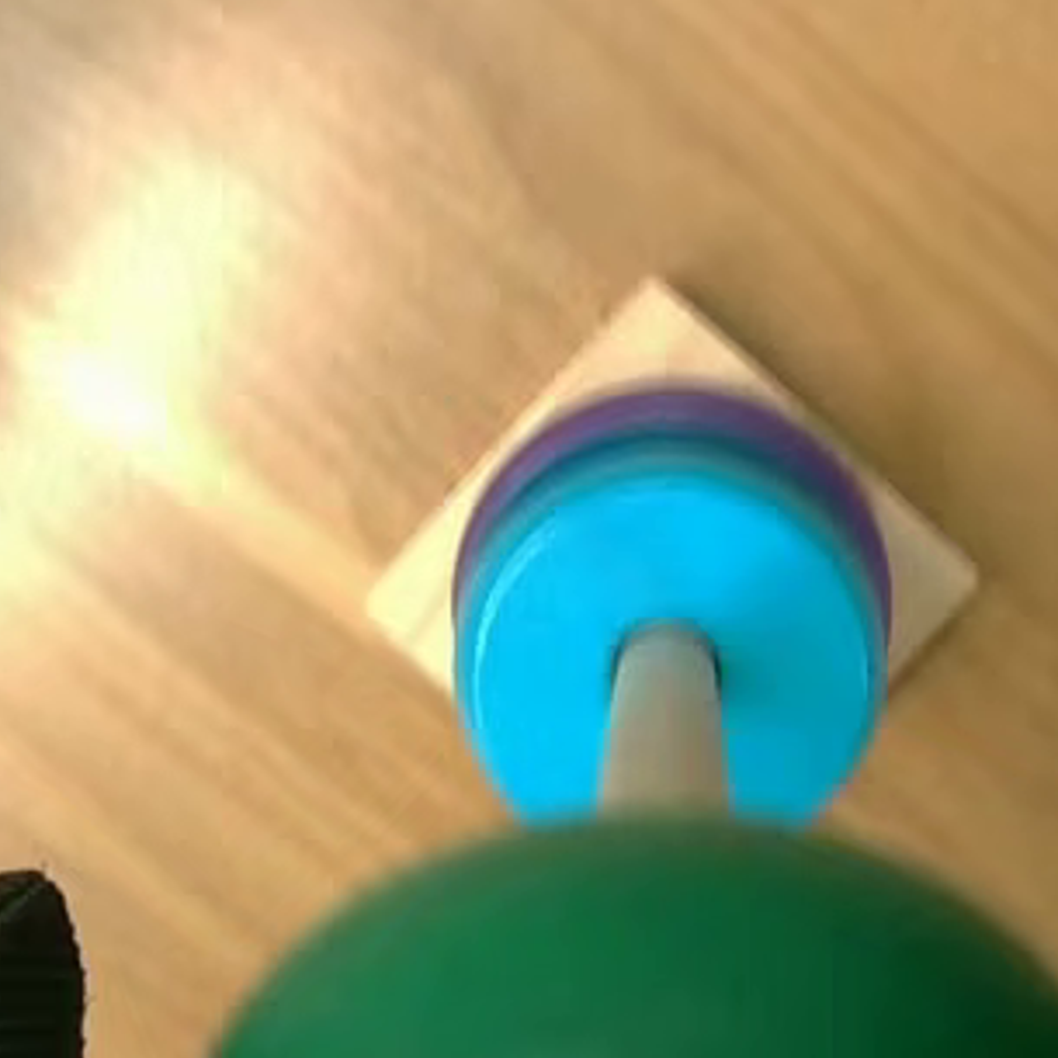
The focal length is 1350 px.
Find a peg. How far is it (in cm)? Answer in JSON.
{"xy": [660, 723], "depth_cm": 15.9}
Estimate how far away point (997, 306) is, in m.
0.266
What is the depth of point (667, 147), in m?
0.264
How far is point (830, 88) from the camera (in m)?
0.263
